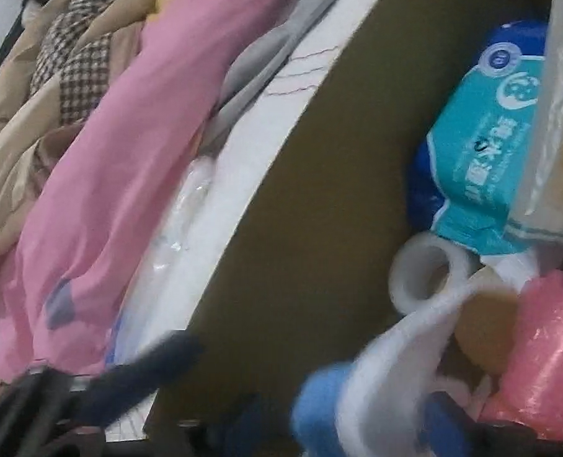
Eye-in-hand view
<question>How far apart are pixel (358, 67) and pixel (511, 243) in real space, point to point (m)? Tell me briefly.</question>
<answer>The distance of pixel (358, 67) from pixel (511, 243) is about 0.096 meters.</answer>
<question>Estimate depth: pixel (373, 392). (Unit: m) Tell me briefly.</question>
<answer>From where the picture was taken, pixel (373, 392) is about 0.121 meters away.</answer>
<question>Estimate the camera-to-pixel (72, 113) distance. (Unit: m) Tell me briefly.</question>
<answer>The distance between the lens and pixel (72, 113) is 0.438 meters.</answer>
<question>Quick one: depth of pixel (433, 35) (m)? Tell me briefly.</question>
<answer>Along the camera's viewing axis, pixel (433, 35) is 0.190 meters out.</answer>
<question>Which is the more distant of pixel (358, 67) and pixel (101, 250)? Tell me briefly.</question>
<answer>Between pixel (358, 67) and pixel (101, 250), the greater distance from the camera belongs to pixel (101, 250).</answer>
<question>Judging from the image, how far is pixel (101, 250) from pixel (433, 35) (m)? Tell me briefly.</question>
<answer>The distance from pixel (101, 250) to pixel (433, 35) is 0.288 meters.</answer>
